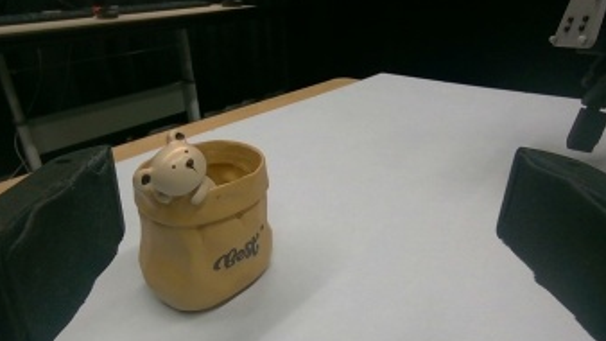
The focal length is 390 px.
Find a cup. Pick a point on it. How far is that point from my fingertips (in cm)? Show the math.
Where the fingertips would meet: pixel (318, 183), depth: about 11.2 cm
Cup: pixel (203, 230), depth: about 20.7 cm
Ahead = object depth - fingertip depth = 20.7 - 11.2 = 9.5 cm
Right of the fingertips: about -5.2 cm
Down from the fingertips: about 2.7 cm
Total distance = sqrt(ahead^2 + right^2 + down^2) = sqrt(9.5^2 + (-5.2)^2 + 2.7^2) = 11.2 cm
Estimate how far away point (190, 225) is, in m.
0.203
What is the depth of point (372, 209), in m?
0.323
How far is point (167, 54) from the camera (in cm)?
207.9
